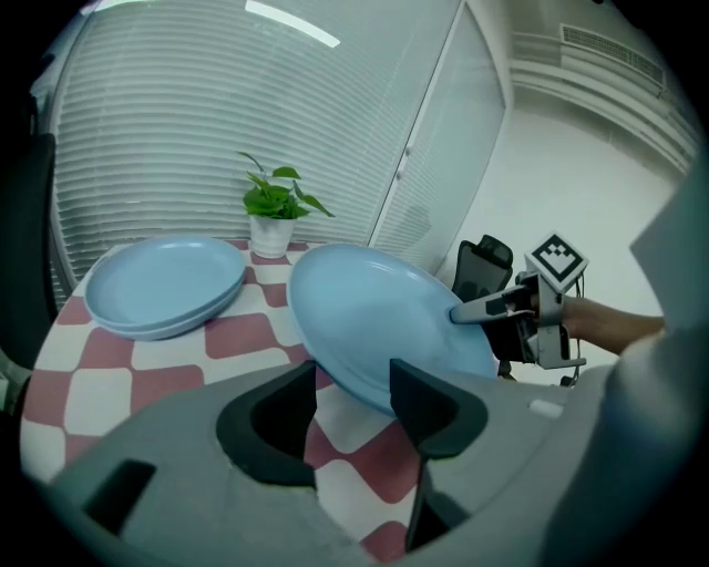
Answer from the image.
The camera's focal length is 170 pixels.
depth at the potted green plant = 288 mm.
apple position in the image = Can't see any apple.
